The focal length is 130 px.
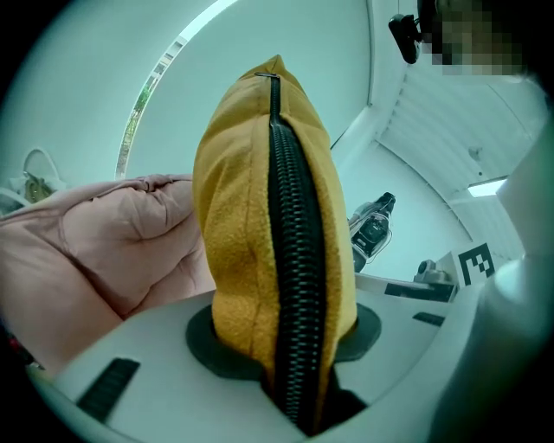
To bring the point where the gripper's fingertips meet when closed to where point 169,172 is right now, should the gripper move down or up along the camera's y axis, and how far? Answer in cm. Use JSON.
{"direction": "up", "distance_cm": 25.5}

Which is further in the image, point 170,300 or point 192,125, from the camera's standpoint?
point 192,125

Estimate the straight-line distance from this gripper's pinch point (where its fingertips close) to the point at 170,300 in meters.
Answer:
0.36

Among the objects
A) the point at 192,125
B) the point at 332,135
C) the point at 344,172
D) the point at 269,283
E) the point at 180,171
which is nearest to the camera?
the point at 269,283

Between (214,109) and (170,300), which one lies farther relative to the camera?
(214,109)

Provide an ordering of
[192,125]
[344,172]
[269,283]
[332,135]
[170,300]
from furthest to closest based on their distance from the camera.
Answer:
[344,172], [332,135], [192,125], [170,300], [269,283]

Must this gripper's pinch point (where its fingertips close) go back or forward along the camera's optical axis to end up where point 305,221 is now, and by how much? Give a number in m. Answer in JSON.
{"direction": "back", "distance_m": 0.049}

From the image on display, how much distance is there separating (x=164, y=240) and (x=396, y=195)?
3.11 m

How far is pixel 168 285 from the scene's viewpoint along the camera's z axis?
0.863ft

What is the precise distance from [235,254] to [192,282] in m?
0.42

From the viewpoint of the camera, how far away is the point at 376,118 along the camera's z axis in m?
1.35

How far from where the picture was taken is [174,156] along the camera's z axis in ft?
1.40

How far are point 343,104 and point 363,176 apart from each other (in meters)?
1.63

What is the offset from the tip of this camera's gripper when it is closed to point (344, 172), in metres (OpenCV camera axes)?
(1.068, -0.826, 1.874)

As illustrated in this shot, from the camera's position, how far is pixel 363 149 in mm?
1951

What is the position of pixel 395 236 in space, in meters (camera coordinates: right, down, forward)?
(2.254, 0.349, 2.047)

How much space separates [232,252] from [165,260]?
0.32 metres

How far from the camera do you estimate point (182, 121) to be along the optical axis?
0.35 m

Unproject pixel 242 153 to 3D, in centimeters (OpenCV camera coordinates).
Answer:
(-2.2, -4.0, 7.4)

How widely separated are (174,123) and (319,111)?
1.04 metres

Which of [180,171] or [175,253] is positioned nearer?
[175,253]

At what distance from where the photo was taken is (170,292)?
0.26 m

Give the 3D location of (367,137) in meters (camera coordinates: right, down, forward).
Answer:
(1.390, -1.295, 1.637)

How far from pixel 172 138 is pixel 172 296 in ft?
1.79

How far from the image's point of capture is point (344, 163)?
159.2cm

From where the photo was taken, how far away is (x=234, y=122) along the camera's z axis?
9.3 cm

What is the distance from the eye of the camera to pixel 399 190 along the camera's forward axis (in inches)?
77.89
